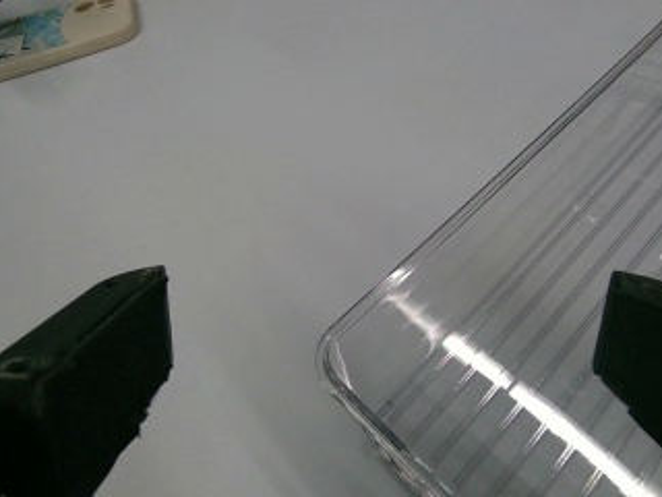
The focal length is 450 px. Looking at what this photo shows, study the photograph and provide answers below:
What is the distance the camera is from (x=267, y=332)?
0.647 ft

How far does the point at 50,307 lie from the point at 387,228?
0.569ft

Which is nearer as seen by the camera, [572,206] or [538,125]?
[572,206]

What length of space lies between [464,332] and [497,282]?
0.090 feet

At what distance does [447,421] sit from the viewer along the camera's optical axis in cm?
16.3

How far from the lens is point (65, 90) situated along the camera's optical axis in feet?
1.134

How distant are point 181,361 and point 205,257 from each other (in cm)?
5.4

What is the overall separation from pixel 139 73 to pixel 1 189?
12.6cm

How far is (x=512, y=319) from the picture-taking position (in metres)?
0.180

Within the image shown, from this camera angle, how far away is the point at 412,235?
0.212 meters

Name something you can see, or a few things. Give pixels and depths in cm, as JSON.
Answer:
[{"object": "phone case", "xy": [29, 42], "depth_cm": 37.3}]

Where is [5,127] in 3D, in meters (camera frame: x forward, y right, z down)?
(0.331, -0.240, -0.089)

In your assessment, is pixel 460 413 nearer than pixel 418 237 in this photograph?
Yes

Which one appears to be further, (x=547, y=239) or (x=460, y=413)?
(x=547, y=239)

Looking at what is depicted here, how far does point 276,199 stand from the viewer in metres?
0.241

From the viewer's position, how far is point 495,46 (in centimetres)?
28.1

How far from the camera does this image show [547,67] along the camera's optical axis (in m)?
0.262

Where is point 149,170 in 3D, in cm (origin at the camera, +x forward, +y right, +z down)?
(27.3, -10.9, -4.7)
